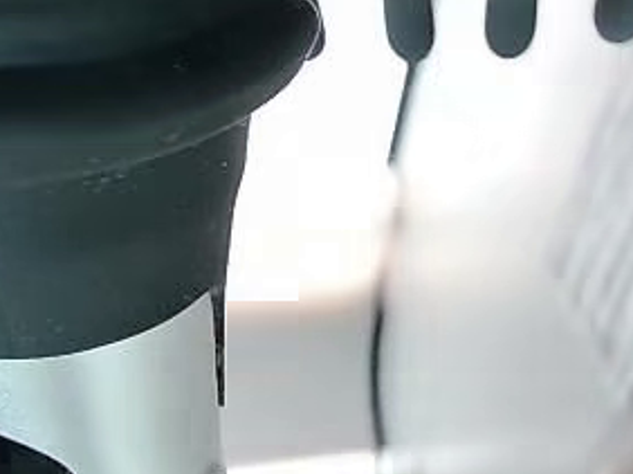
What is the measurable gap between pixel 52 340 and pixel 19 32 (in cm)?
3.1

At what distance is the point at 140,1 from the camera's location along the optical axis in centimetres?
5.9

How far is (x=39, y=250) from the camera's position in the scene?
0.068 m

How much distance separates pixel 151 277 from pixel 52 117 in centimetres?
2.1

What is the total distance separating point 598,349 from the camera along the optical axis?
1056mm

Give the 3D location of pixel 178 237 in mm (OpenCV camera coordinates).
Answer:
(-13, 0, 73)

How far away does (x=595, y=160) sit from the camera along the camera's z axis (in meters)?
1.025

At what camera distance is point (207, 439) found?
0.302 feet

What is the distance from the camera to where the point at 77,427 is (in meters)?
0.081

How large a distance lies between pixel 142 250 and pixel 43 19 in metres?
0.023

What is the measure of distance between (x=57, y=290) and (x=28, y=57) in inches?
0.90

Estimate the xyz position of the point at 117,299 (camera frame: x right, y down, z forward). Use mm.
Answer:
(-19, 6, 73)

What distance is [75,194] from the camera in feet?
0.214

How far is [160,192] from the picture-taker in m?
0.069

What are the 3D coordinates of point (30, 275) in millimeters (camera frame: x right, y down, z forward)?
(-26, 3, 69)

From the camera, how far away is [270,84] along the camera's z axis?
0.068 metres
